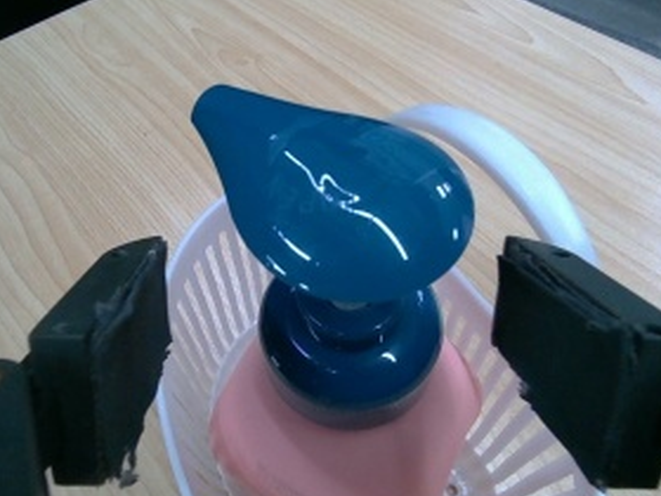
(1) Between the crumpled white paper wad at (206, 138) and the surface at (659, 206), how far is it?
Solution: The camera can't see the crumpled white paper wad from here.
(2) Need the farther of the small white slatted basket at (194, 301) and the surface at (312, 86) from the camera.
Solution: The surface at (312, 86) is the more distant one.
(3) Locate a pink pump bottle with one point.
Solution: (343, 442)
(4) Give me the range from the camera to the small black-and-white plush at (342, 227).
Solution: I can't find the small black-and-white plush in this picture.
